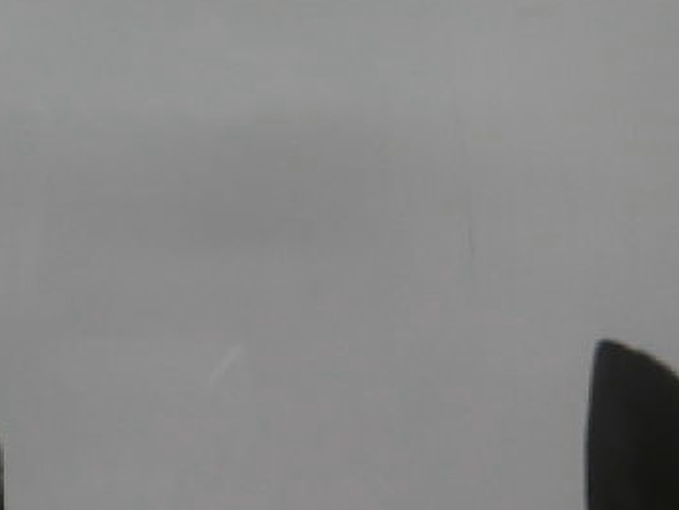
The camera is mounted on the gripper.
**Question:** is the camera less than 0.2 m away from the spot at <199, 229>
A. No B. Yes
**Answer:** A. No

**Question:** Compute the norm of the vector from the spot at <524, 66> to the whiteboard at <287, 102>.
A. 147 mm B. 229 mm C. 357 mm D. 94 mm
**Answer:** D. 94 mm

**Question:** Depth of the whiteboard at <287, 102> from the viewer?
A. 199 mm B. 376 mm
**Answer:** B. 376 mm

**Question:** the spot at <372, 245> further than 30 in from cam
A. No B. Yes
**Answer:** A. No

